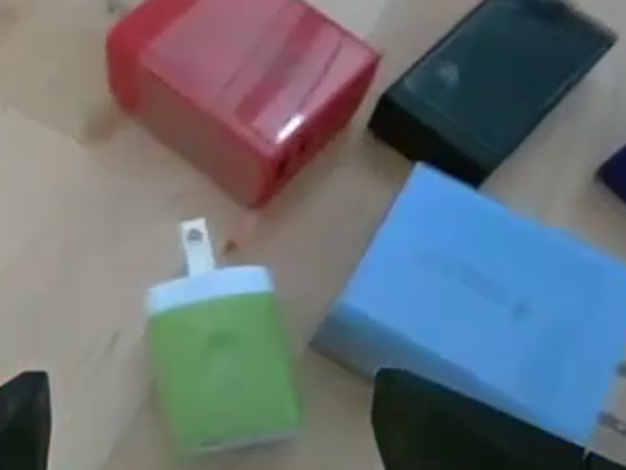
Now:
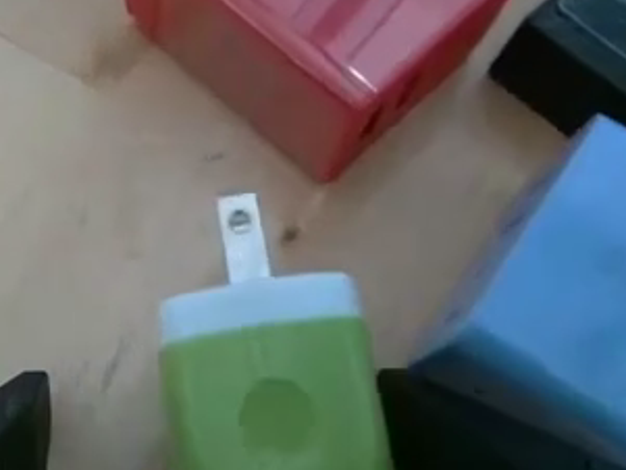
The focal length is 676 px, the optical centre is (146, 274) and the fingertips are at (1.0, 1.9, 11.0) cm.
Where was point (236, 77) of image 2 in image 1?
[188, 139]
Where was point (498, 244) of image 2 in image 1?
[367, 248]
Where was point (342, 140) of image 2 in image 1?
[262, 180]
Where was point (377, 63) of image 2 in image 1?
[280, 127]
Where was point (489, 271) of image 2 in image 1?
[355, 266]
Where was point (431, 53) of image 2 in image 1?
[317, 119]
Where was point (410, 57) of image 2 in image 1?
[302, 123]
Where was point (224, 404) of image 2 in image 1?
[190, 349]
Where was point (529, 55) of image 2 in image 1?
[390, 118]
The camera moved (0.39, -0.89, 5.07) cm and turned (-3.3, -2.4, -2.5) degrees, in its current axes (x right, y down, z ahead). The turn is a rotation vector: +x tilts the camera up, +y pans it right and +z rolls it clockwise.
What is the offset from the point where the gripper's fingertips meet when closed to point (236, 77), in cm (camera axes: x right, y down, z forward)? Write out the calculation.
In image 1: (188, 139)
Lens distortion: small
With the camera's turn undone = (188, 139) rotated by (3.3, 2.4, 2.5) degrees = (224, 100)
Disparity in y = 100 - 77 = 23 px
Pixels from centre = 100 - 274 = -174 px
Depth = (focal length × move down - pixels from centre × move ahead) / disparity = (676 × (-0.89) - (-174) × 5.07) / 23 = (-601.64 - (-882.18)) / 23 = 280.54 / 23 = 12.2 cm
Right of the camera = (x - centre x) × depth / focal length = (236 - 146) × 12.2 / 676 = 1.6 cm
Down from the camera = (y - centre y) × depth / focal length = (77 - 274) × 12.2 / 676 = -3.6 cm
From the fingertips = (right, down, depth) - fingertips = (1.6, -3.6, 12.2) - (1.0, 1.9, 11.0) = (0.6, -5.5, 1.2) cm
Would closing now pinch that exact spot? no
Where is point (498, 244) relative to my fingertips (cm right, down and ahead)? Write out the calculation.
In image 1: (367, 248)
Lens distortion: small
With the camera's turn undone = (367, 248) rotated by (3.3, 2.4, 2.5) degrees = (401, 219)
Disparity in x = 401 - 498 = -97 px
Pixels from centre = 401 - 146 = 255 px
Depth = (focal length × move right - pixels from centre × move ahead) / disparity = (676 × 0.39 - 255 × 5.07) / (-97) = (263.64 - 1292.85) / (-97) = -1029.21 / (-97) = 10.6 cm
Right of the camera = (x - centre x) × depth / focal length = (498 - 146) × 10.6 / 676 = 5.5 cm
Down from the camera = (y - centre y) × depth / focal length = (244 - 274) × 10.6 / 676 = -0.5 cm
From the fingertips = (right, down, depth) - fingertips = (5.5, -0.5, 10.6) - (1.0, 1.9, 11.0) = (4.5, -2.4, -0.4) cm
Would closing now pinch that exact spot? no
